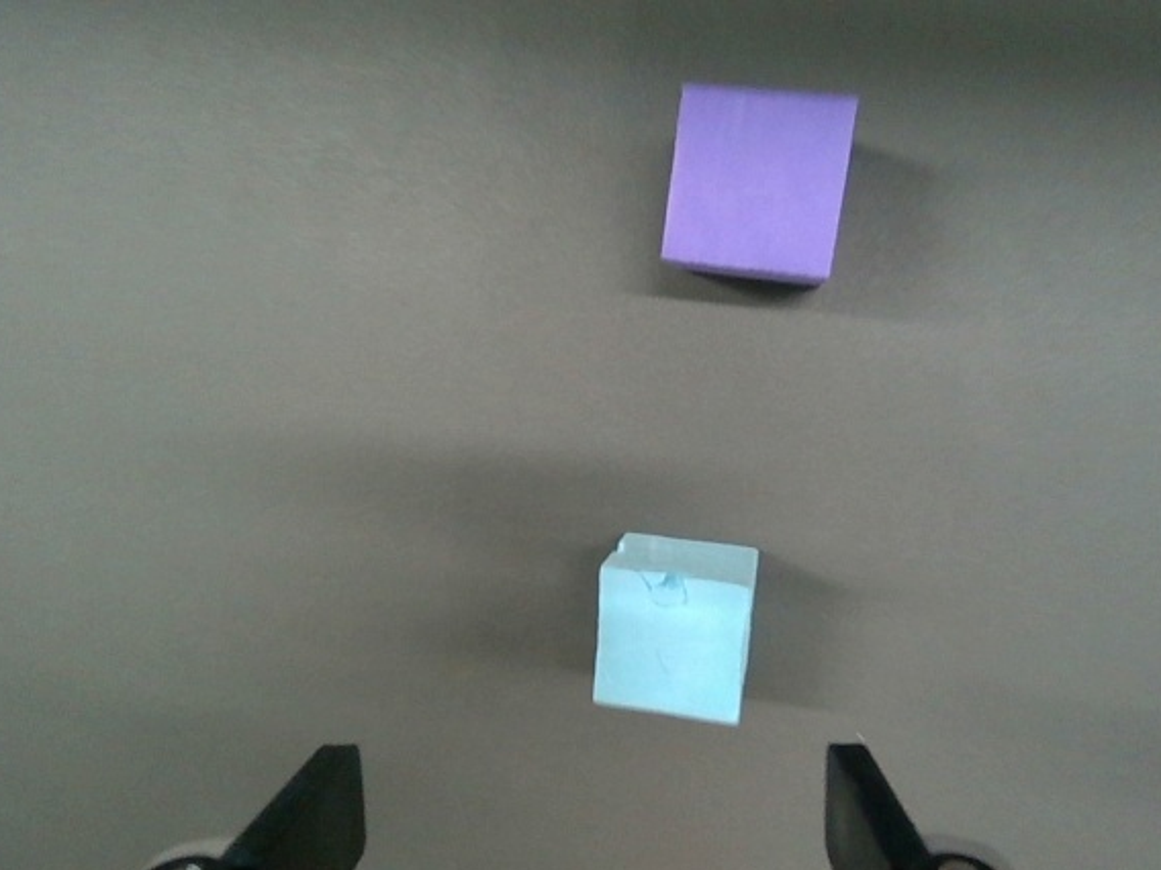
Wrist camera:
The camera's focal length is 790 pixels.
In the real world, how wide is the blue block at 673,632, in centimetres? Approx. 6.1 cm.
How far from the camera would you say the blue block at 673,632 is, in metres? Approx. 0.317 m.
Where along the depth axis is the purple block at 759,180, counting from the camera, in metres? Approx. 0.276 m.
